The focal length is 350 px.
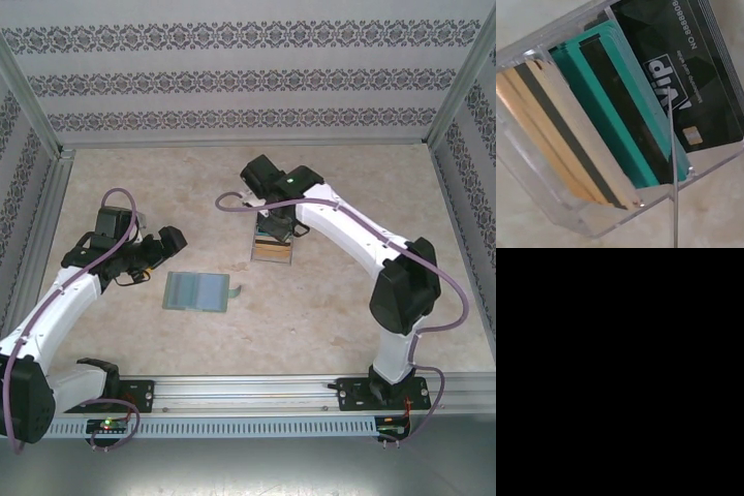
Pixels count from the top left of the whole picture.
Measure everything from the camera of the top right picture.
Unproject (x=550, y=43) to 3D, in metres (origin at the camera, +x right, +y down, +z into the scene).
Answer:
(-0.038, -0.044, 0.208)

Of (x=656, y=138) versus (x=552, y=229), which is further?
(x=552, y=229)

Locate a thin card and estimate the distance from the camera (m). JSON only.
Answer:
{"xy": [652, 142], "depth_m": 0.181}

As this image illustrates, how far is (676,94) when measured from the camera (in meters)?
0.18

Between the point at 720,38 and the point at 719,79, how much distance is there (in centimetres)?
2.0

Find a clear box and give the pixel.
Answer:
[595,223]

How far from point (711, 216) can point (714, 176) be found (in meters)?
0.03

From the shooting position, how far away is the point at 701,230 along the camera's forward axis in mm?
270

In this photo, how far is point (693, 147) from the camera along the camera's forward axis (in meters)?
0.19

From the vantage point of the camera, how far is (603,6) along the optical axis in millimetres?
165

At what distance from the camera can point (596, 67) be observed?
0.561ft

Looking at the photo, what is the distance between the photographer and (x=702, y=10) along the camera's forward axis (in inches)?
6.12

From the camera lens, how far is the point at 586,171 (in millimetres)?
189

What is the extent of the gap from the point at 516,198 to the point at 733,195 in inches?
6.43

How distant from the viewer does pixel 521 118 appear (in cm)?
20.2

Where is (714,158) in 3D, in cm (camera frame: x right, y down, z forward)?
(7.2, 2.6, 26.0)

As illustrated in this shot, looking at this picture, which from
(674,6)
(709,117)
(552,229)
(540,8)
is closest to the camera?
(674,6)

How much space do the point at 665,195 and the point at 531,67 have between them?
13.5 centimetres

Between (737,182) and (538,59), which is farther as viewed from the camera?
(737,182)
